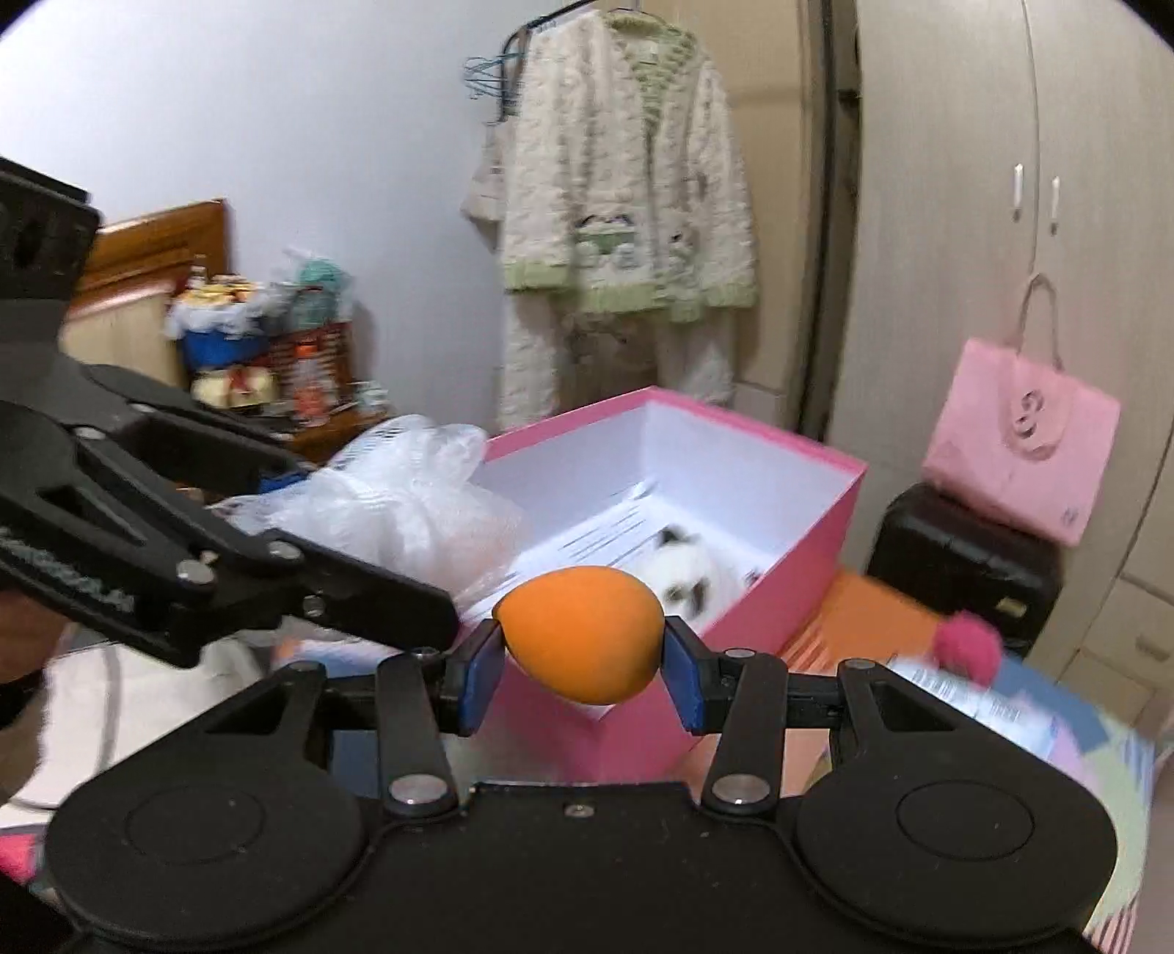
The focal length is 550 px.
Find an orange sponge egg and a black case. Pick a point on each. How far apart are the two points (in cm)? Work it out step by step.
Orange sponge egg: at (585, 630), depth ~ 12.7 cm
Black case: at (935, 551), depth ~ 74.2 cm
Offset across the image ~ 57.3 cm
Depth offset = 74.2 - 12.7 = 61.5 cm
Total distance = sqrt(offset across the image**2 + depth offset**2) = sqrt(57.3**2 + 61.5**2) = 84.1 cm
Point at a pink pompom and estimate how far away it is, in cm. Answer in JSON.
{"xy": [968, 647], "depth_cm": 27.0}
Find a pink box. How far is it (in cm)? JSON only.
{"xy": [596, 478], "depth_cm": 46.3}
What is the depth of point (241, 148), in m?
0.917
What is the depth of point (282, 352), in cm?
111.3
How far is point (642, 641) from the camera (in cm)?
12.9
